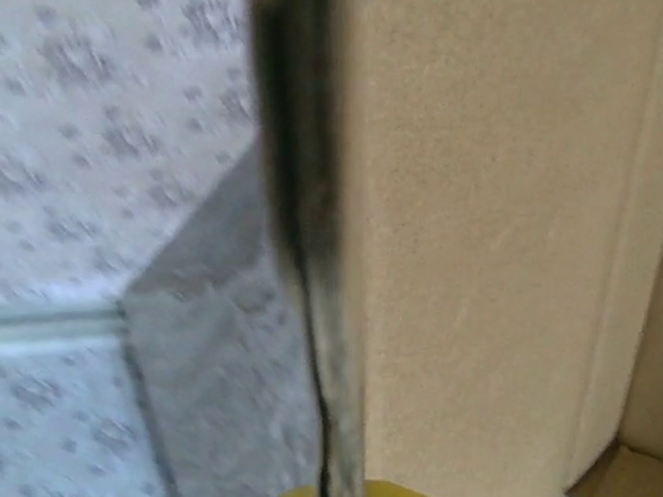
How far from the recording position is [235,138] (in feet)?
1.652

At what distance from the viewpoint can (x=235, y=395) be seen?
0.524 metres

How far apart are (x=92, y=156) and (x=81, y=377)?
0.270m

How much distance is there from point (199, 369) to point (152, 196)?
0.161m

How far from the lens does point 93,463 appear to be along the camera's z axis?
1.911 ft

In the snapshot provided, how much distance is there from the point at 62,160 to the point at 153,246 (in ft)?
0.546

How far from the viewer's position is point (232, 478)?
52.5cm

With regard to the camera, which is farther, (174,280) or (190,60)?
(174,280)

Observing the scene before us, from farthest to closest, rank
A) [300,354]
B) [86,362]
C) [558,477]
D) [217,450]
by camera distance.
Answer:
[86,362], [217,450], [300,354], [558,477]

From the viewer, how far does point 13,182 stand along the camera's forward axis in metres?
0.446

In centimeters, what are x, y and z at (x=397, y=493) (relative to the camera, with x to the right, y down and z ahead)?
(0.9, 3.3, 8.2)

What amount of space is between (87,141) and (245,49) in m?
0.129

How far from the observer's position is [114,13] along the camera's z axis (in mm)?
361

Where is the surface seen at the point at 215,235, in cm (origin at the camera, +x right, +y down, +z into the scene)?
(-10.2, -1.1, 55.0)

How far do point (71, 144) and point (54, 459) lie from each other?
30.4 centimetres

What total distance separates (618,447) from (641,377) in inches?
1.56

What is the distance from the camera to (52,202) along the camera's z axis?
48.4 centimetres

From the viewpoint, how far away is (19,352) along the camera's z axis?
59.6 cm

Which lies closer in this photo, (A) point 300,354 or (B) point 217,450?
(A) point 300,354

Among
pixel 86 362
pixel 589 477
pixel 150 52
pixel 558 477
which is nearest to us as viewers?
pixel 558 477

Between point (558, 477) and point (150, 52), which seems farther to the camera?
point (150, 52)

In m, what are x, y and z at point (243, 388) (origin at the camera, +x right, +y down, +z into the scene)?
(-0.074, 0.119, 0.517)

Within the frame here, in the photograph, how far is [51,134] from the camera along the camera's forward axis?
42.2cm
